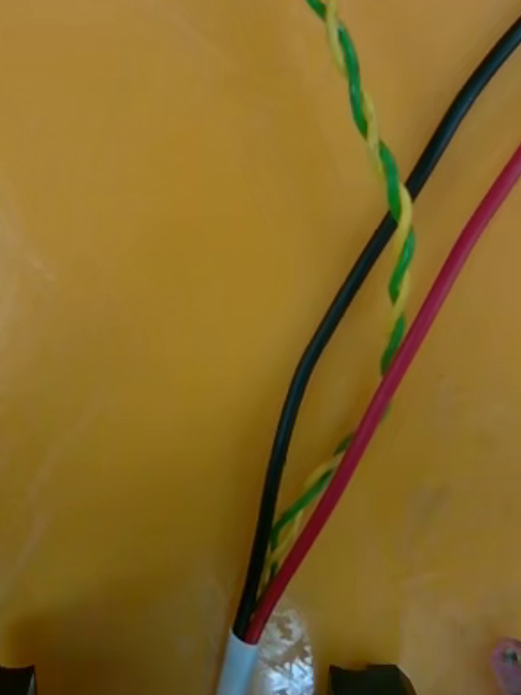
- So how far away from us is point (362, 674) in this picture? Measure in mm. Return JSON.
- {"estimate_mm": 100}
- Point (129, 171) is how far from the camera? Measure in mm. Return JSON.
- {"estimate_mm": 82}
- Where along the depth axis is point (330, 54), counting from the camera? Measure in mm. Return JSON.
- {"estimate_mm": 79}
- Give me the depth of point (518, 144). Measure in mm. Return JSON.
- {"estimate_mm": 83}
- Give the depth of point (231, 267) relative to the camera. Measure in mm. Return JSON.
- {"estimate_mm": 86}
